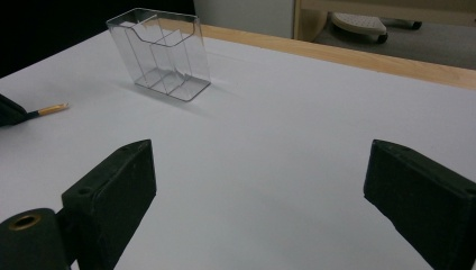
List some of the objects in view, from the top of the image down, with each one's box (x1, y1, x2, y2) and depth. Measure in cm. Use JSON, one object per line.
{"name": "clear plastic organizer", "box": [107, 8, 210, 101], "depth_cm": 30.7}
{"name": "office chair", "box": [331, 12, 422, 44], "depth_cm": 159.1}

